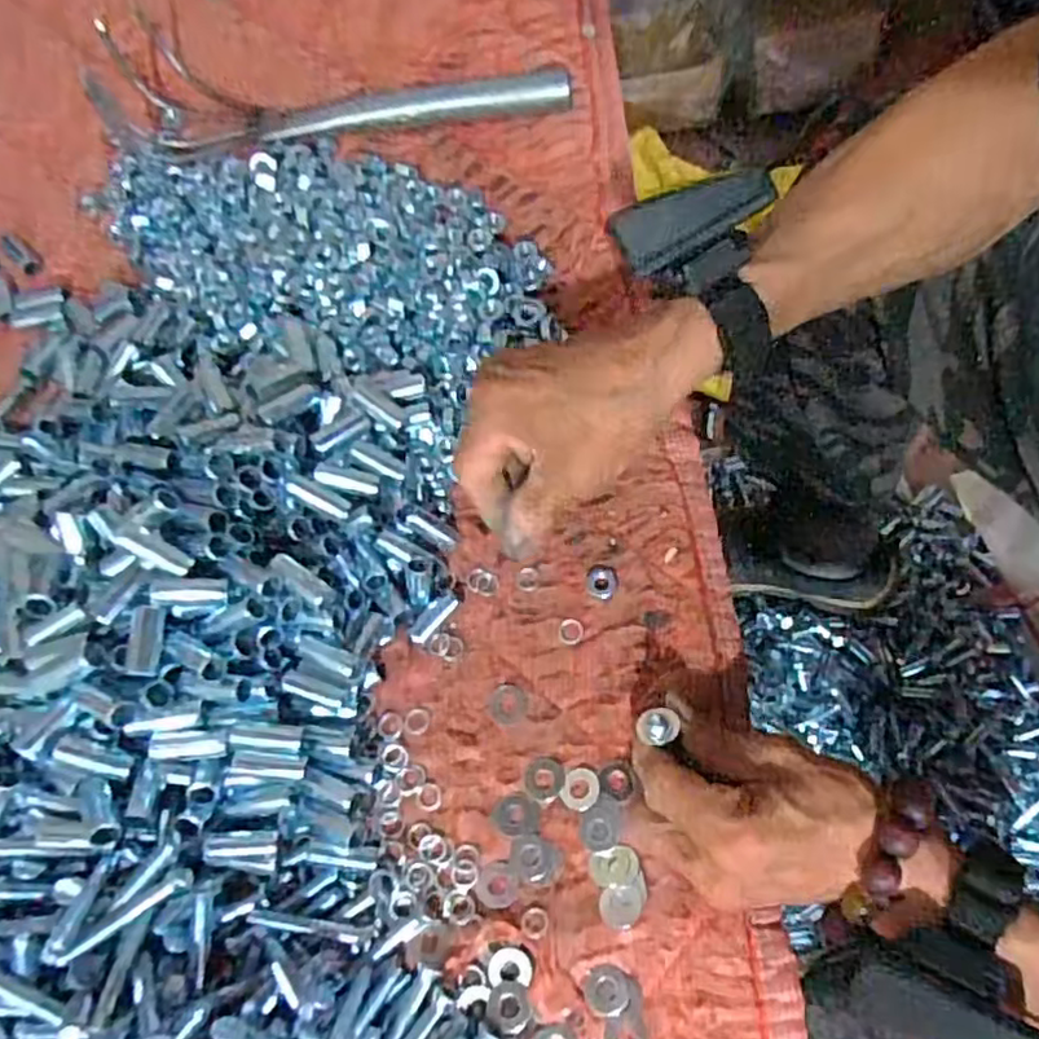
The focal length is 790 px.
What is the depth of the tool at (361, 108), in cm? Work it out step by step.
Edges: (115, 63), (574, 105)
Actual size across the view: about 31.9 cm
Size in the image = sqrt((574 - 115)^2 + (105 - 63)^2) = 461 px
Distance = focal length * actual size / size in the image = 790 * 31.9 / 461 = 54.7 cm
